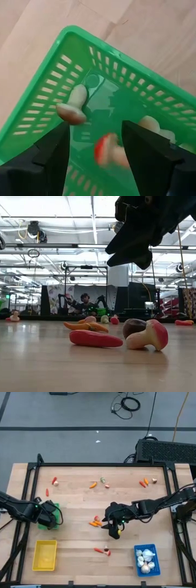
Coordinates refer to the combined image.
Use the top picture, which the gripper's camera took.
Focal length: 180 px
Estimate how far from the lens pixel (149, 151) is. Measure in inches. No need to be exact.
Pixel (149, 151) appears at a camera distance of 3 inches.
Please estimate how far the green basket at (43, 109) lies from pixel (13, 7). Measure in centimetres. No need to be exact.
As the crow flies, the green basket at (43, 109) to pixel (13, 7) is 12 centimetres.
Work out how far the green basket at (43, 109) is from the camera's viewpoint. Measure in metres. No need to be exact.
The distance between the lens and the green basket at (43, 109) is 0.14 metres.
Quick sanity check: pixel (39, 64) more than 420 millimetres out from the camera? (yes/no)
No.
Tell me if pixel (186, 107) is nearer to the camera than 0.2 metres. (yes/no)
Yes.
